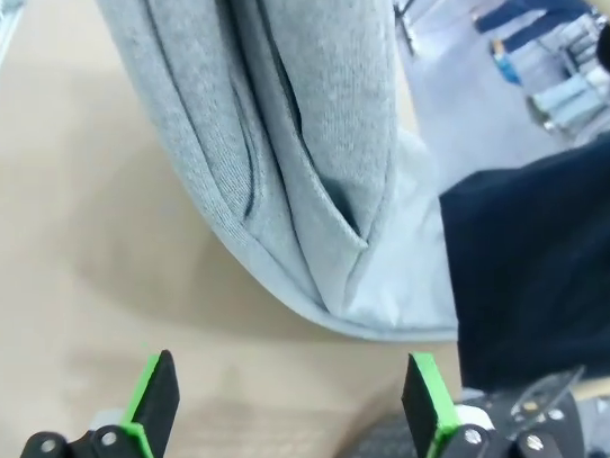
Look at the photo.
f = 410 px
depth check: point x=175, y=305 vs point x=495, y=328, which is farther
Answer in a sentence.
That's point x=495, y=328.

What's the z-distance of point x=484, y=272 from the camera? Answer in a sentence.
It's 0.506 metres away.

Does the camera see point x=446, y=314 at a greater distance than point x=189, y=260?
Yes

